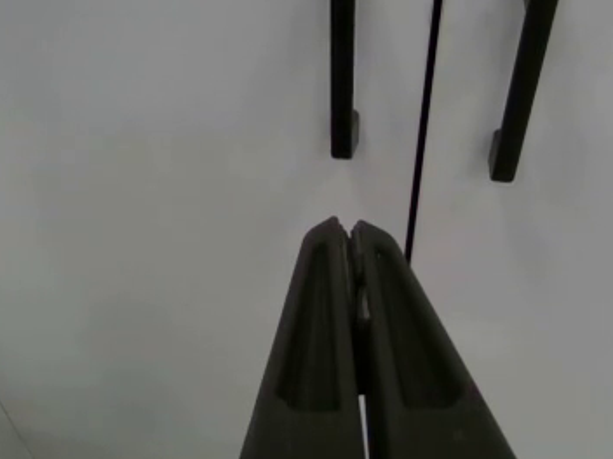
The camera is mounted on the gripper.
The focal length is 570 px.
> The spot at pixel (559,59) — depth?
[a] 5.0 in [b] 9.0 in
b
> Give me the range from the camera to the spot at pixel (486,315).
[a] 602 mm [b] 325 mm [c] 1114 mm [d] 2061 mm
b
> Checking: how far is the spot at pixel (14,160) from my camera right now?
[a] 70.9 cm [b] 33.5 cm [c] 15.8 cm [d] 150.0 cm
b
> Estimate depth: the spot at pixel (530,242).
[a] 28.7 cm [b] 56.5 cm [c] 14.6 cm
a
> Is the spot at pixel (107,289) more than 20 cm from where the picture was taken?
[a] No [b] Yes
b
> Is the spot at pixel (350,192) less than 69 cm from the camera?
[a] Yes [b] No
a
